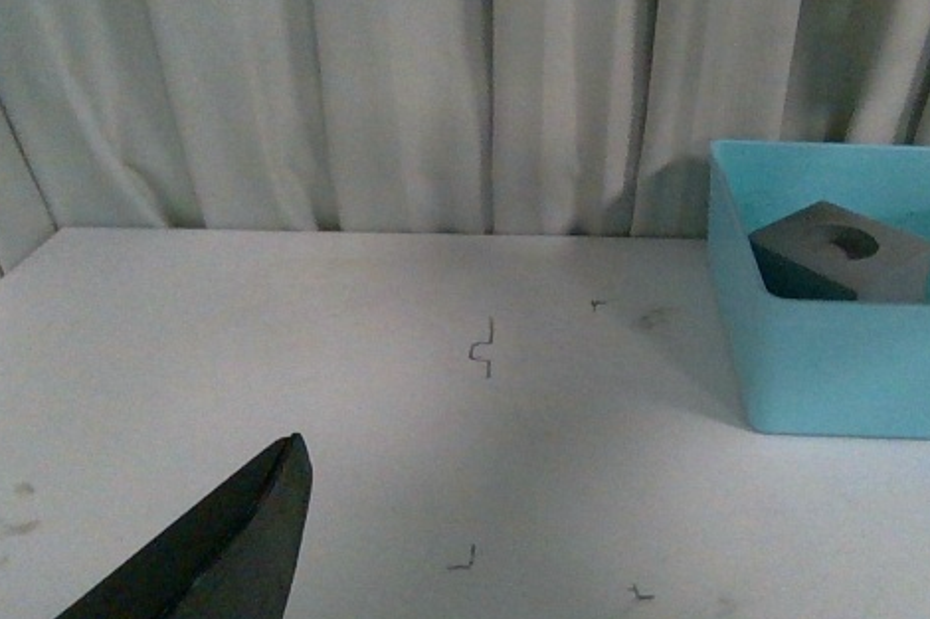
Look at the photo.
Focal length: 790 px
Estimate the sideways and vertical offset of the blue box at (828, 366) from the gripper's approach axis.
right 15.2 centimetres, then down 19.6 centimetres
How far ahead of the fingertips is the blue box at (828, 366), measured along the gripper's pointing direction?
approx. 28.3 centimetres
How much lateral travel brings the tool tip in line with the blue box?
right 15.2 centimetres
